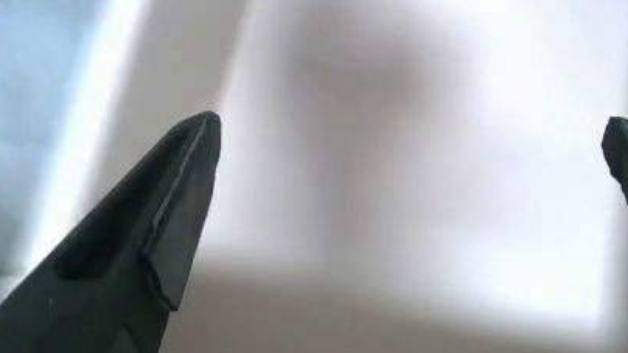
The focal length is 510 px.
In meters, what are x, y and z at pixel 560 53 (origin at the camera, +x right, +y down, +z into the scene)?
(0.192, -0.095, 0.370)

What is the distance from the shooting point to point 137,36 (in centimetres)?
25.8

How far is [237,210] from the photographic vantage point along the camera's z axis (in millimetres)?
387

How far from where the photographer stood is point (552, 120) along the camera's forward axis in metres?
0.365

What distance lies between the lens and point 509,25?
378 millimetres

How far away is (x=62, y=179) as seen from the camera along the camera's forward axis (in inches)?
9.57

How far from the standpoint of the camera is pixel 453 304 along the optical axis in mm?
360

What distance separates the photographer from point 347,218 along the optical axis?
1.244 ft

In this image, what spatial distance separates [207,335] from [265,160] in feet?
0.424

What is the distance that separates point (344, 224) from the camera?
379mm

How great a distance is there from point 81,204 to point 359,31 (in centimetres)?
23.9

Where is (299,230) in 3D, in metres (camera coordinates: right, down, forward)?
(-0.009, 0.040, 0.382)

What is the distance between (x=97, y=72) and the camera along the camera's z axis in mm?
251

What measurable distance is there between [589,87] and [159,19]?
1.000ft

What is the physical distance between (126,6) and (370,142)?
19.5 cm

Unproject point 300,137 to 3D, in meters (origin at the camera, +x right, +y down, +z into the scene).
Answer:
(-0.009, -0.030, 0.390)

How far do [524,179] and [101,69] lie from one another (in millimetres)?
284

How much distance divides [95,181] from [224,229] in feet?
0.469
